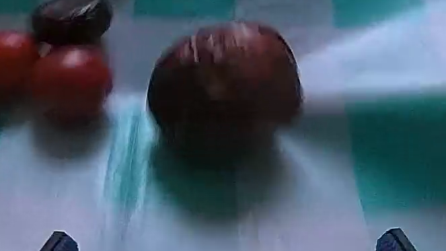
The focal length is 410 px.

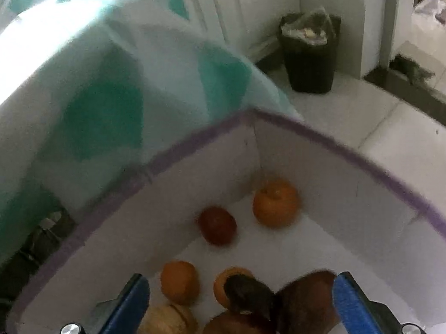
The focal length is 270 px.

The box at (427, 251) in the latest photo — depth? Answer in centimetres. about 16.6 centimeters
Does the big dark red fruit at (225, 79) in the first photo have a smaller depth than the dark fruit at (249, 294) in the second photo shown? yes
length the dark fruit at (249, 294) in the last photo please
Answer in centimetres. about 4.4 centimeters
